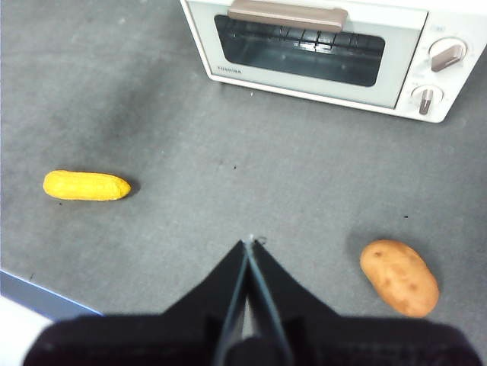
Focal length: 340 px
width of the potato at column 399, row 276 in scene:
6.3 cm
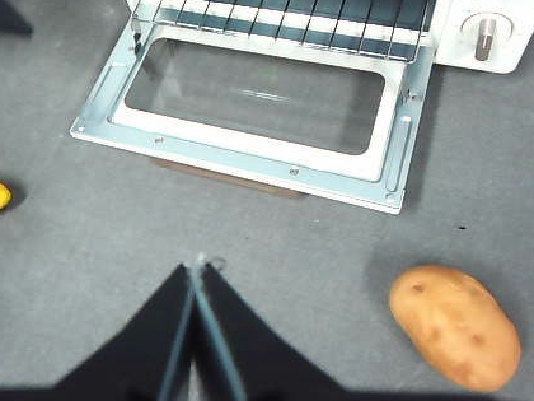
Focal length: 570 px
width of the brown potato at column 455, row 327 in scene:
6.3 cm
